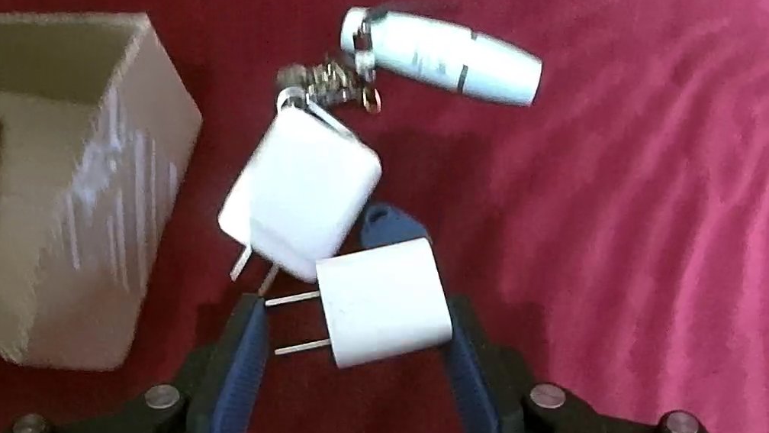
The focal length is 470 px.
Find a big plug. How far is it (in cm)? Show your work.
Location: (299, 201)
Endpoints: (242, 171), (350, 229)
Size in the image = sqrt((350 - 242)^2 + (229 - 171)^2) = 123 px
Real size: about 4.5 cm
Distance = focal length * real size / size in the image = 470 * 4.5 / 123 = 17.2 cm
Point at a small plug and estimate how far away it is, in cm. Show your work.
Location: (384, 305)
Endpoints: (325, 316), (442, 289)
Size in the image = sqrt((442 - 325)^2 + (316 - 289)^2) = 120 px
Real size: about 2.9 cm
Distance = focal length * real size / size in the image = 470 * 2.9 / 120 = 11.4 cm
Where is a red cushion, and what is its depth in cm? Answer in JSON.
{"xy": [632, 190], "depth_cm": 18.8}
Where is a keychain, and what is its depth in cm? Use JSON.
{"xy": [333, 79], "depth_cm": 19.5}
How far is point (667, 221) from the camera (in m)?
0.18
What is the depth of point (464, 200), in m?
0.19
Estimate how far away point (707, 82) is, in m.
0.21
